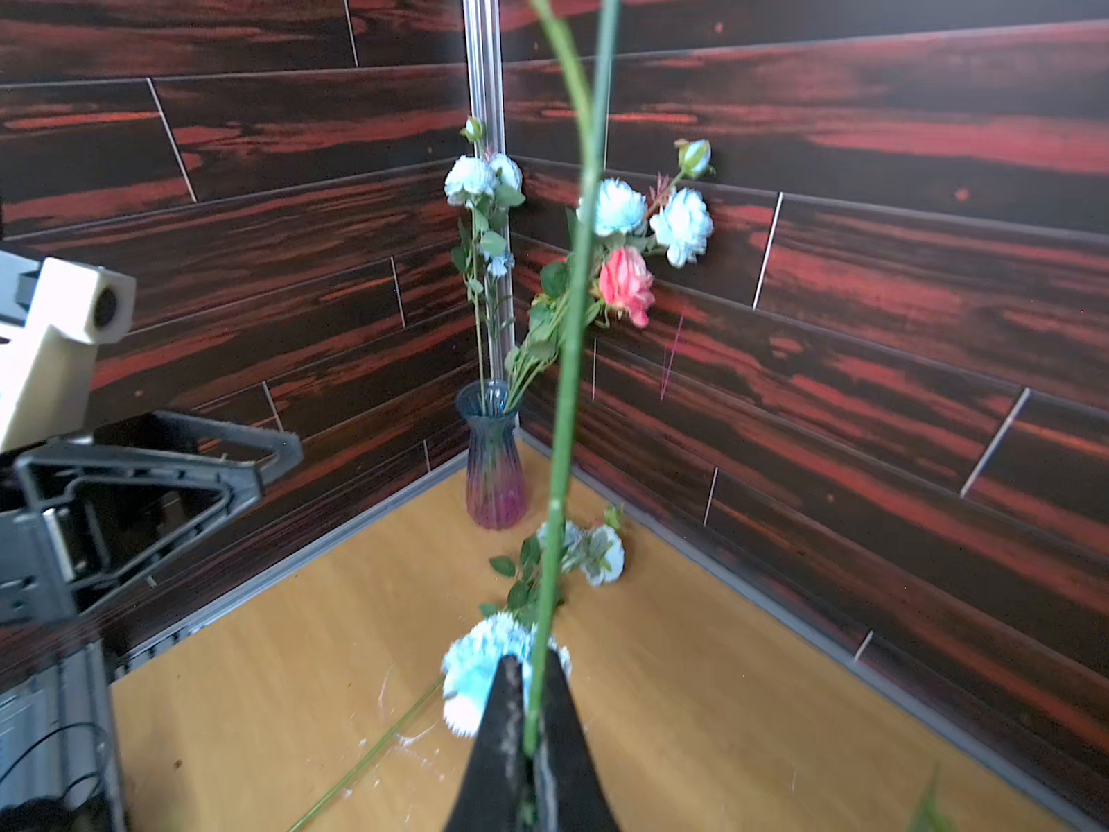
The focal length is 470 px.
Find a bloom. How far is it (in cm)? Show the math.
Pixel: (683, 227)
Endpoints: (670, 197), (695, 257)
Apparent span = √((695 - 670)² + (257 - 197)²) = 65 px
Physical span ≈ 6.4 cm
Distance = focal length · physical span / apparent span = 470 · 6.4 / 65 = 46.3 cm
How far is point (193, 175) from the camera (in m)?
0.532
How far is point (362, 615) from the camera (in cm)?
66.9
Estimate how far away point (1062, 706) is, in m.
0.445
